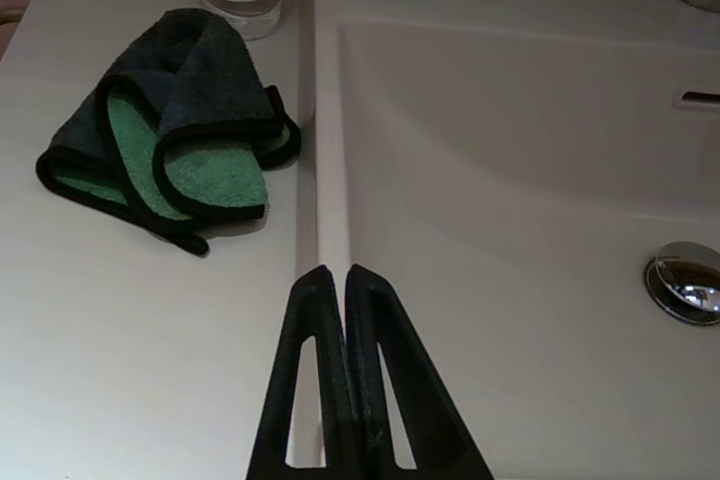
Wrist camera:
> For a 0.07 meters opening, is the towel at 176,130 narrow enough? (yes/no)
No
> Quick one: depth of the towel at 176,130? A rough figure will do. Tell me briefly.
It's about 0.34 meters away.
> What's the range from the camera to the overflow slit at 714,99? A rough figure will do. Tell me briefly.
0.44 meters, roughly.
